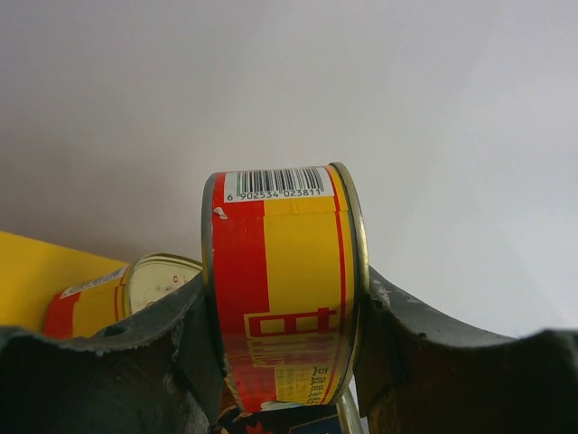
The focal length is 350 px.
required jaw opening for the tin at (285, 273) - 1.8 inches
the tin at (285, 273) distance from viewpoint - 3.8 inches
